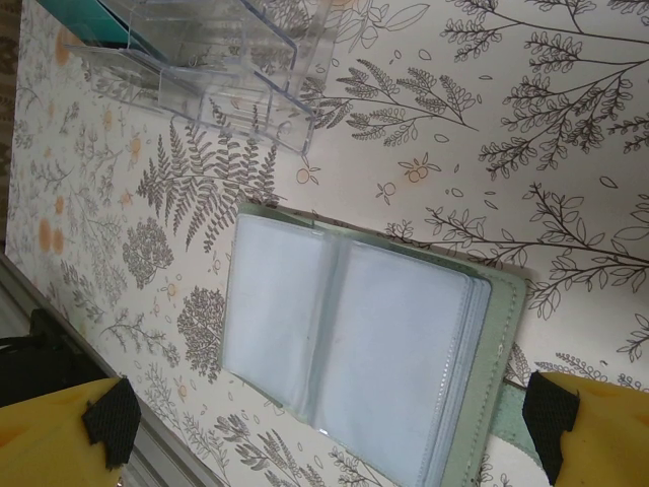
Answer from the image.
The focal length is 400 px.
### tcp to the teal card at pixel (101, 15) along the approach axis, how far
Approx. 17.9 cm

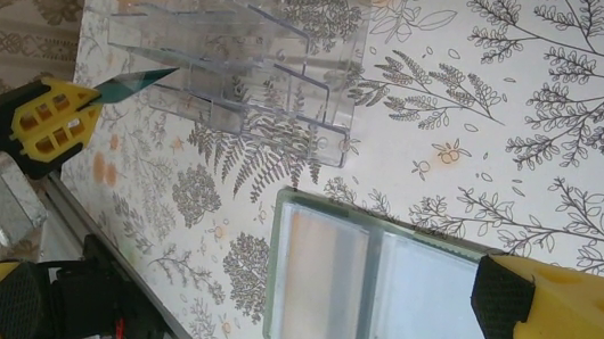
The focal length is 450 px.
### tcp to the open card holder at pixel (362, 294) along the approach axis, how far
Approx. 10.5 cm

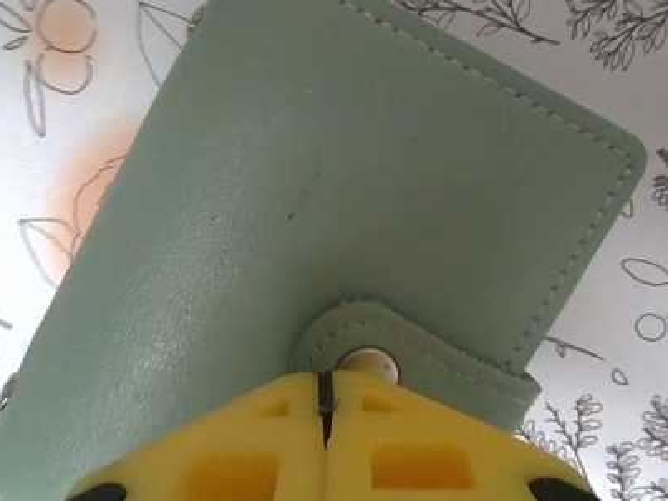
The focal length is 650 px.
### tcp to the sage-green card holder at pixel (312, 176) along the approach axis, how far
Approx. 2.2 cm

